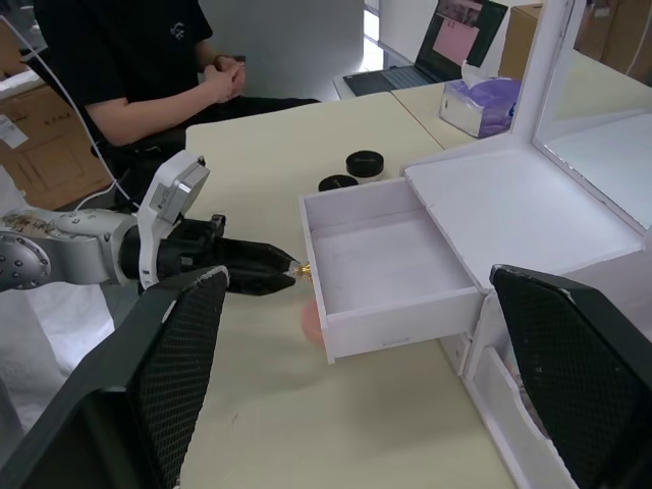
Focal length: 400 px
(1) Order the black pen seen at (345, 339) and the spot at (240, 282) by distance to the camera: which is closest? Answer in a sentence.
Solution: I can't tell, because I don't see any black pen.
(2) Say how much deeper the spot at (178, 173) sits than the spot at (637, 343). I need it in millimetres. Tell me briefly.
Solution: Close to 209 millimeters.
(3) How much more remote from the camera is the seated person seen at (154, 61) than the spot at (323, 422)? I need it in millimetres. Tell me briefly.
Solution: Something like 621 millimeters.
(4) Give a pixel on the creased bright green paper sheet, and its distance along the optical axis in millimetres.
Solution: The camera can't see the creased bright green paper sheet from here.
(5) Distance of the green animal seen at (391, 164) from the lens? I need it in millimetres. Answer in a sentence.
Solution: I don't see any green animal in this image.
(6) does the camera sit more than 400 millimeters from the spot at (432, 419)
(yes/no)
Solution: no
